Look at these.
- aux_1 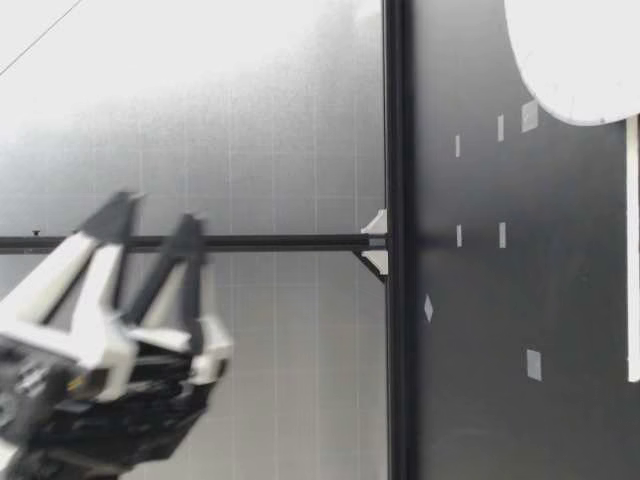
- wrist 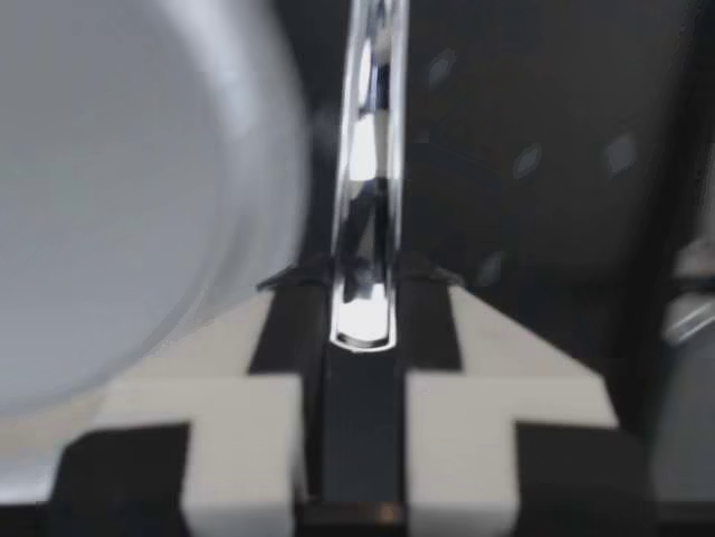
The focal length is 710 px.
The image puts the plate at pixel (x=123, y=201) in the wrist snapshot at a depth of 27.5 centimetres.
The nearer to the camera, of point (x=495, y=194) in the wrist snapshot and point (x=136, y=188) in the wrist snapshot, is point (x=136, y=188) in the wrist snapshot.
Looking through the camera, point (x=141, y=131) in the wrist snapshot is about 28.2 centimetres away.
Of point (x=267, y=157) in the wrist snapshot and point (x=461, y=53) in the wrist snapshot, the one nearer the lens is point (x=267, y=157) in the wrist snapshot.
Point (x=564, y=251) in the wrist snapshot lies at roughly 40.7 centimetres from the camera.
